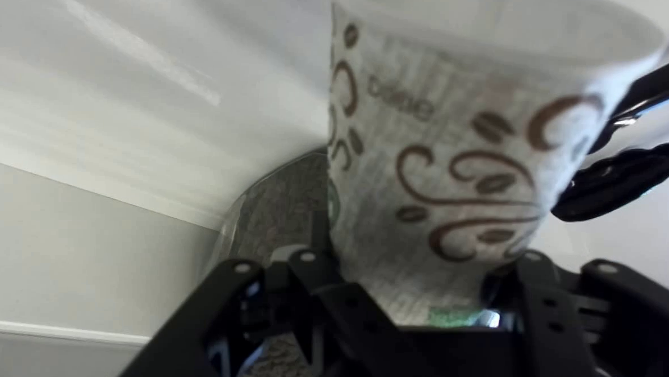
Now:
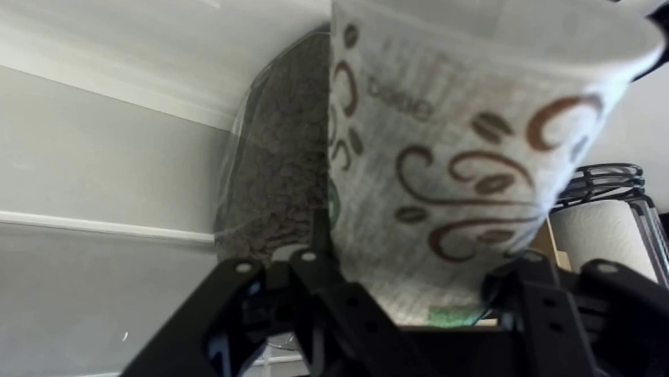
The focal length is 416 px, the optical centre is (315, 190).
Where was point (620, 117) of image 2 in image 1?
[586, 236]
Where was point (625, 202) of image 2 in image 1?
hidden
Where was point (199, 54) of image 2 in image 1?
[198, 162]
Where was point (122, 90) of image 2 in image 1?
[114, 188]
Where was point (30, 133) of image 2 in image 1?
[12, 230]
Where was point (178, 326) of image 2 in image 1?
on the gripper
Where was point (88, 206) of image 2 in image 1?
[60, 309]
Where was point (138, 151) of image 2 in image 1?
[121, 250]
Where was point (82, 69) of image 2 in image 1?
[78, 168]
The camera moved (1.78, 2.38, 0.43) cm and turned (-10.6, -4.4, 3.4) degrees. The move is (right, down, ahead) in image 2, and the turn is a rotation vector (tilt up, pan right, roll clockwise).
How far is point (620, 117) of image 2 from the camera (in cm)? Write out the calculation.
In image 1: (586, 236)
Lens distortion: small
Without the rotation = (586, 236) rotated by (10.6, 4.4, -3.4) degrees = (634, 141)
Shift in y = 141 - 117 = 24 px
Pixels from centre = 141 - 190 = -49 px
Depth = (focal length × move down - pixels from centre × move ahead) / shift = (416 × 2.38 - (-49) × 0.43) / 24 = (990.08 - (-21.07)) / 24 = 1011.15 / 24 = 42.1 cm
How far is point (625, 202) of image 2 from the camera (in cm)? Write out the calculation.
In image 1: hidden, so can't triangulate
Depth ≈ 56.9 cm
